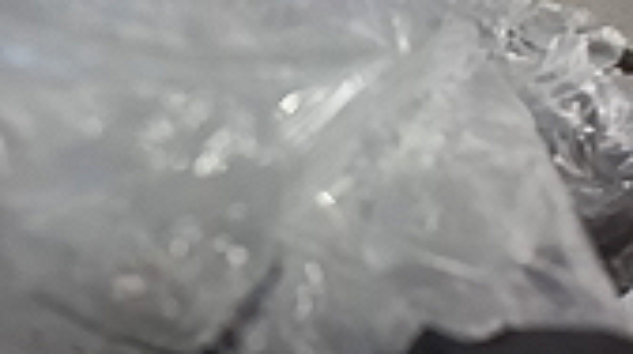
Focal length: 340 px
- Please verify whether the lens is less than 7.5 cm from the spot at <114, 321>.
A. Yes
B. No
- B. No
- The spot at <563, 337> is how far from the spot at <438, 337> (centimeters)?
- 2.6 cm
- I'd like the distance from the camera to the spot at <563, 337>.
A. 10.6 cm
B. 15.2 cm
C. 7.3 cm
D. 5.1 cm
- C. 7.3 cm
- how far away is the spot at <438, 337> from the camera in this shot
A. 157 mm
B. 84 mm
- B. 84 mm
